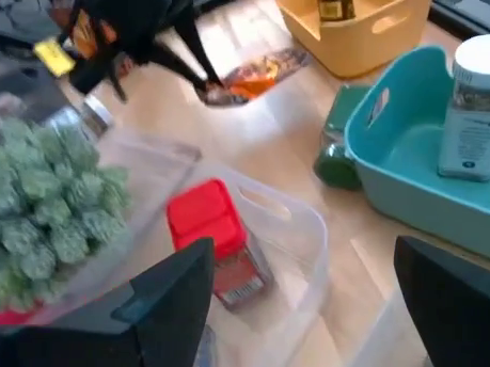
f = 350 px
**Would you say the white-capped jar at 479,107 is left or right of the gripper?
A: left
B: right**
B

**To point my fingers straight at the white-capped jar at 479,107, up or down in my image?
A: up
B: down**
A

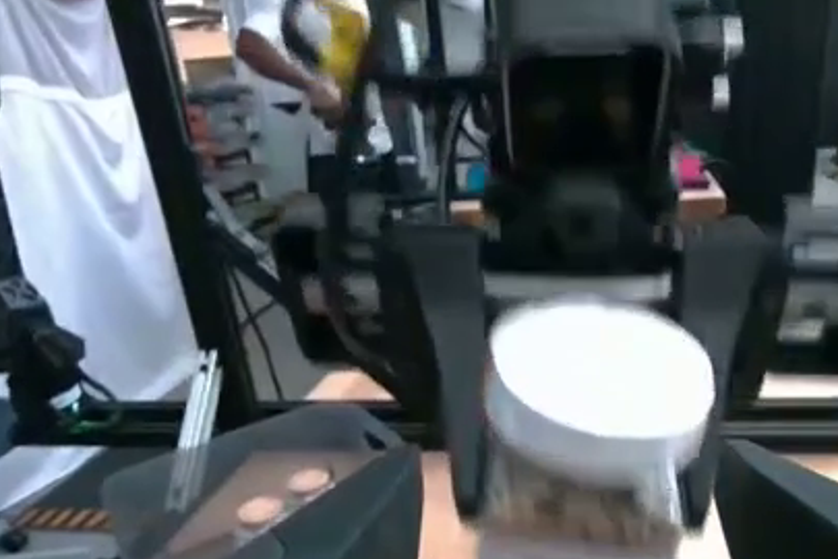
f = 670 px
**To point my fingers straight at the jar at 594,481, up or down in my image?
A: down
B: up**
A

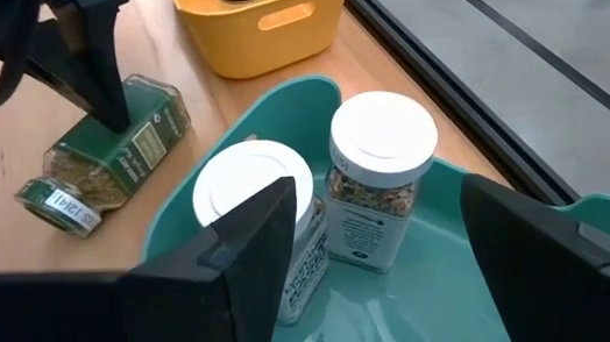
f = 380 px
**To point my fingers straight at the teal bin at 442,278, up or down in my image?
A: down
B: up**
A

